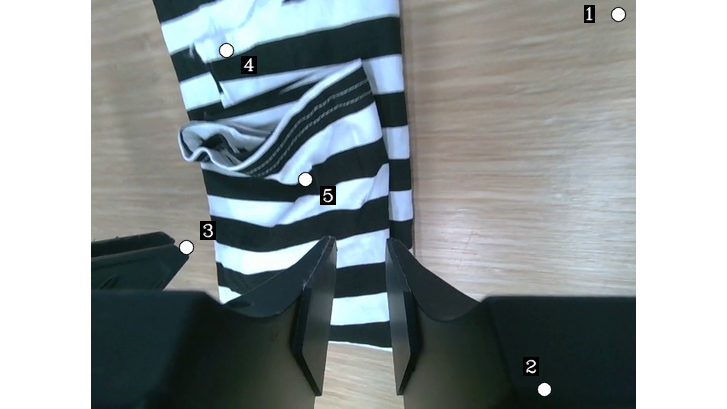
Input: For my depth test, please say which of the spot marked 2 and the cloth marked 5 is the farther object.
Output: the cloth marked 5
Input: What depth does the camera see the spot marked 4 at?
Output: 21.2 centimetres
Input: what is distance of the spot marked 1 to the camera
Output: 15.1 centimetres
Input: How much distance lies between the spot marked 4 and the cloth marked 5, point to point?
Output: 9.7 centimetres
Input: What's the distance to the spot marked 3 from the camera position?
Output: 30.0 centimetres
